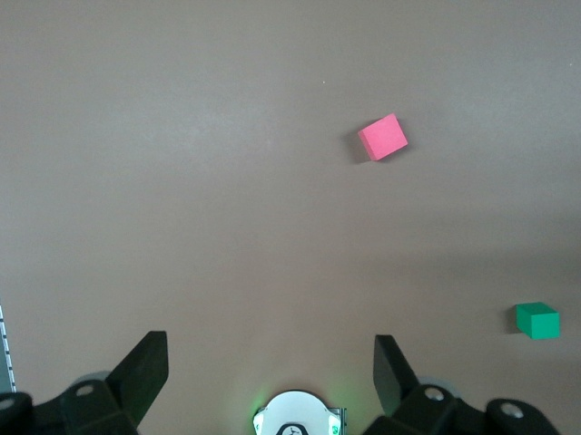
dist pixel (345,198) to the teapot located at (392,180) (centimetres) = No teapot visible
depth of the green cube (centimetres) = 65
red cube (x, y) = (382,137)
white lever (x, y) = No white lever in view
